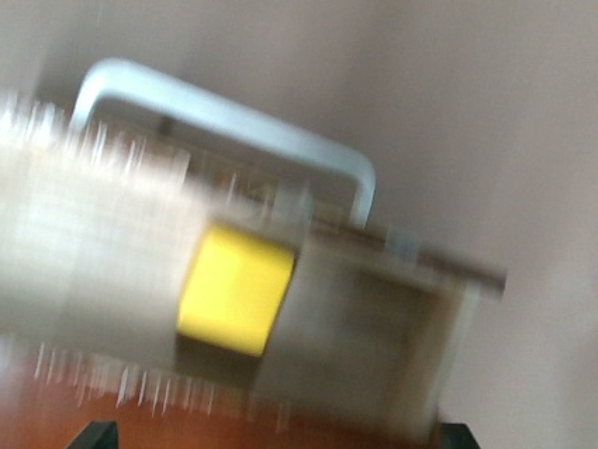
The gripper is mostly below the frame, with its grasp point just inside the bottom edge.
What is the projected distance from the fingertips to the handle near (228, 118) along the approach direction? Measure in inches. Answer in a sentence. Looking down the gripper's axis, the fingertips are behind the handle near (228, 118) by 11.4 in.
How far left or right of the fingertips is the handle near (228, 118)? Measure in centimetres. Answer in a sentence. Relative to the jaws, the side-to-side position of the handle near (228, 118) is 5.9 cm left.
